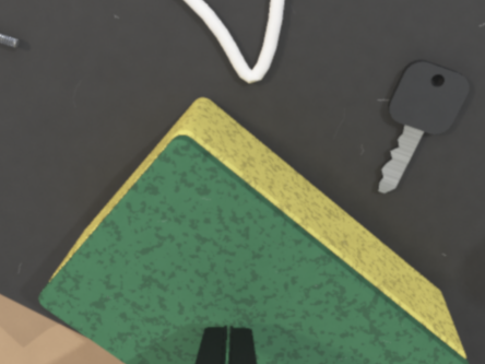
Gripper tips nearest to the sponge or the key?
A) the key
B) the sponge
B
Are my finger tips less than 0.2 m off from the surface at column 386, row 16?
A) No
B) Yes
B
lateral offset of the surface at column 39, row 310 from the gripper fingers?
A) right 0.078 m
B) left 0.078 m
B
How far ahead, along the approach direction, is the surface at column 39, row 310 from the gripper fingers?
A) 0.179 m
B) 0.033 m
C) 0.102 m
D) 0.058 m
D
